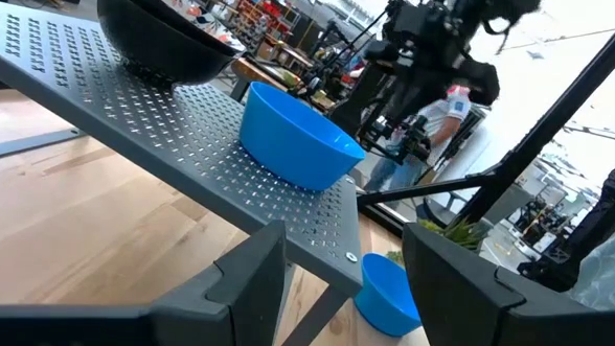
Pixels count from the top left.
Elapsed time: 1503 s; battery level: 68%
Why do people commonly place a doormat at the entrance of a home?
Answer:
A doormat allows people to wipe dirt and moisture from their shoes before entering.
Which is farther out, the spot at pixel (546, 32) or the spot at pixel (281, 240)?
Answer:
The spot at pixel (546, 32)
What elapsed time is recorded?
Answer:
The recorded elapsed time is 1503 s.
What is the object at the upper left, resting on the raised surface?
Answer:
It is a black bowl, apparently stacked with another dark one.
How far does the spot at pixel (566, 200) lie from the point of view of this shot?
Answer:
Approx. 3.39 m
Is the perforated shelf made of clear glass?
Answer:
No, it is grey perforated metal.
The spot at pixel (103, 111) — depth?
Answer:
Approx. 0.22 m
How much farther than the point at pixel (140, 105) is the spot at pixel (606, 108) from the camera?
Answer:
Approx. 3.22 m
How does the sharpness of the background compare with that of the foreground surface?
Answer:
The background appears blurrier than the foreground surface.
